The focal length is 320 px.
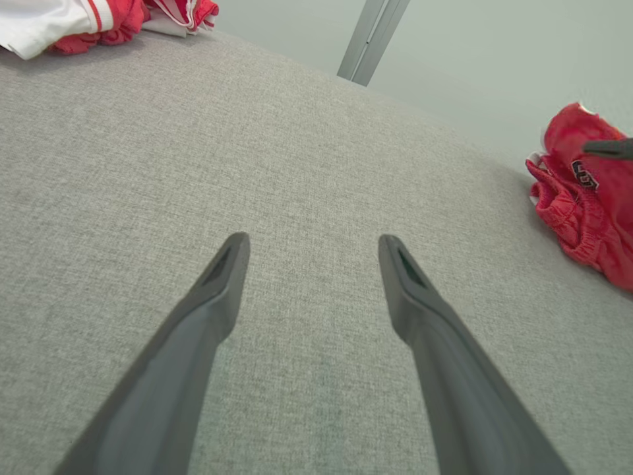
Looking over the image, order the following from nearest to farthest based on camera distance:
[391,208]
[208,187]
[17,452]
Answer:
[17,452] < [208,187] < [391,208]

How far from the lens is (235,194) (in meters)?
0.19

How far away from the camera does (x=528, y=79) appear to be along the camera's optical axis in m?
0.69

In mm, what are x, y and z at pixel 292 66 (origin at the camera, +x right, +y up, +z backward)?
(-27, 196, -360)

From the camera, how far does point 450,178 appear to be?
295 millimetres

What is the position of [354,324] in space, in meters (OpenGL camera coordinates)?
(0.019, -0.045, -0.169)

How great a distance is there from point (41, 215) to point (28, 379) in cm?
7.4

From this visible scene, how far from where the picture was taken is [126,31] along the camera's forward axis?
249mm

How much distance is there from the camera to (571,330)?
0.739ft

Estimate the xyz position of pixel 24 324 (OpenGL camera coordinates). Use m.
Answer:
(-0.113, -0.034, -0.118)

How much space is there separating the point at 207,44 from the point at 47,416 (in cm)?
33.5

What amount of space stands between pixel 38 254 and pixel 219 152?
4.50 inches

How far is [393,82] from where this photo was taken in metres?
0.71

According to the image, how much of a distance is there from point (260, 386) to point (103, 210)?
114 mm

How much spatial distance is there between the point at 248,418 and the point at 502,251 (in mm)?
217

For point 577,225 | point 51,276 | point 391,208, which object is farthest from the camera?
point 577,225

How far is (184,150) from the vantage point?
0.20 meters

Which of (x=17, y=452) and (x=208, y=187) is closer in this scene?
(x=17, y=452)

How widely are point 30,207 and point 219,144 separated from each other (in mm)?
111

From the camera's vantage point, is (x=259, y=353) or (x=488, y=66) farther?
(x=488, y=66)

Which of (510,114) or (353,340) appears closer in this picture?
(353,340)

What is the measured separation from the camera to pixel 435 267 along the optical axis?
0.21 metres

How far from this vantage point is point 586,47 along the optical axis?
641mm
